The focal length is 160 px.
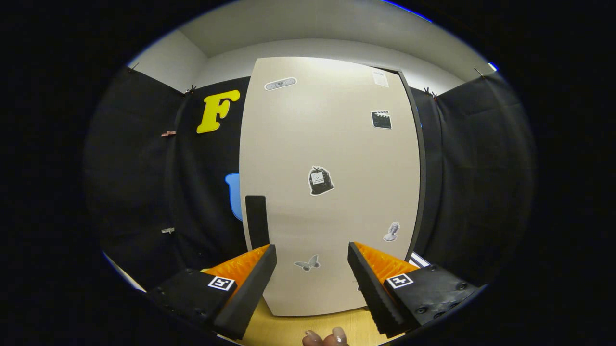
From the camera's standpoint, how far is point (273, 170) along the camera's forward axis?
0.791ft

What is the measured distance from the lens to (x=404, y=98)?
0.880ft

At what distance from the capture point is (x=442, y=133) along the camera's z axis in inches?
29.16

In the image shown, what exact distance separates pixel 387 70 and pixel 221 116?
0.832 m

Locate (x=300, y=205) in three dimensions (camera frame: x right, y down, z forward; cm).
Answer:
(-1.9, 4.8, 24.8)

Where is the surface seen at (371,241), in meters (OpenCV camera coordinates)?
(0.116, 0.139, 0.267)

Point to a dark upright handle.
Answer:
(256, 221)

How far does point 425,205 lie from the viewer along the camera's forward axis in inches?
30.89

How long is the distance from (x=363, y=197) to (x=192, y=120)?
104.0 centimetres

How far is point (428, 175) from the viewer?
0.772 m

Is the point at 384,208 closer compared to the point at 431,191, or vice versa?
the point at 384,208

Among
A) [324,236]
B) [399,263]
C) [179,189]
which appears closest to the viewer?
[399,263]

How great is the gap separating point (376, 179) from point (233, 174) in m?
0.679

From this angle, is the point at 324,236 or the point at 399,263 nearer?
the point at 399,263

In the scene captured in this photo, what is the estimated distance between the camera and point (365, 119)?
25.8cm

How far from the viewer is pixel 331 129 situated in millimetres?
251

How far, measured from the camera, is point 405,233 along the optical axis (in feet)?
0.903

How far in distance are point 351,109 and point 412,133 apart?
0.477ft
